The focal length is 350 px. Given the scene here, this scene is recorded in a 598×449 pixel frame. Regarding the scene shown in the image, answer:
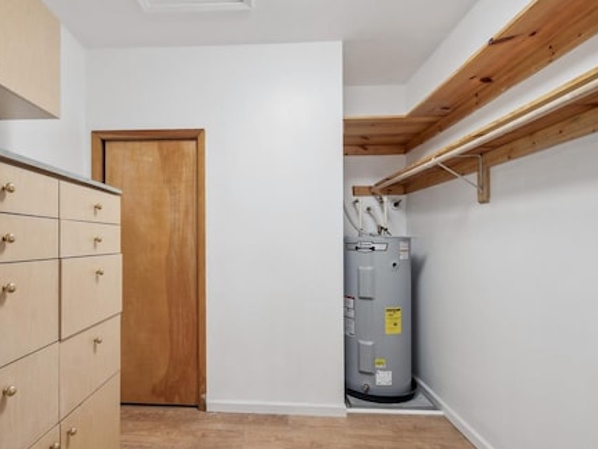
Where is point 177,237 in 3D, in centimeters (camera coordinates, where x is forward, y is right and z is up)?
(234, -86, -10)

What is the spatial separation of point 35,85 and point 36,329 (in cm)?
108

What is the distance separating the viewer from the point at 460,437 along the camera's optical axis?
2121mm

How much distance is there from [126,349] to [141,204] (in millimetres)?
1018

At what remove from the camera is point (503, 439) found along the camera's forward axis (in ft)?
6.03

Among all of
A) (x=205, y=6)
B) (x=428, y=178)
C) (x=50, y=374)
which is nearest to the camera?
(x=50, y=374)

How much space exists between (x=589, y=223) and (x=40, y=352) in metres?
1.90

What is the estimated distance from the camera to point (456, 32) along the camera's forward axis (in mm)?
2270

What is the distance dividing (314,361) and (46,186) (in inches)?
74.4

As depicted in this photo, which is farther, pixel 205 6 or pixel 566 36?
pixel 205 6

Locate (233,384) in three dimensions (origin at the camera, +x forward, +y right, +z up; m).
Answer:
(2.26, -0.45, -1.08)

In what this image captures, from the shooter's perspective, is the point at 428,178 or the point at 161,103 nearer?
the point at 161,103

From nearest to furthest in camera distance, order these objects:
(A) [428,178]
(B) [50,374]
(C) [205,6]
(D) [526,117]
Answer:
(B) [50,374]
(D) [526,117]
(C) [205,6]
(A) [428,178]

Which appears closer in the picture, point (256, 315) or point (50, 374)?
point (50, 374)

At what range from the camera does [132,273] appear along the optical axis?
2.28 metres

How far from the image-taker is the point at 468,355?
2190 millimetres

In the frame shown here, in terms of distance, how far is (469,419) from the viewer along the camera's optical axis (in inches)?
83.6

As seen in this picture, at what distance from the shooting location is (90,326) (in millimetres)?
1185

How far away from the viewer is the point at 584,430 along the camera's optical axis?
1.42 metres

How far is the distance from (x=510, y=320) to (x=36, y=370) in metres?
2.01

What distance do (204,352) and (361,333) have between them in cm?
111

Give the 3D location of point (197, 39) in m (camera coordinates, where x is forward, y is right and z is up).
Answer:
(2.26, -0.68, 1.20)

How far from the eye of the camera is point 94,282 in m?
1.22
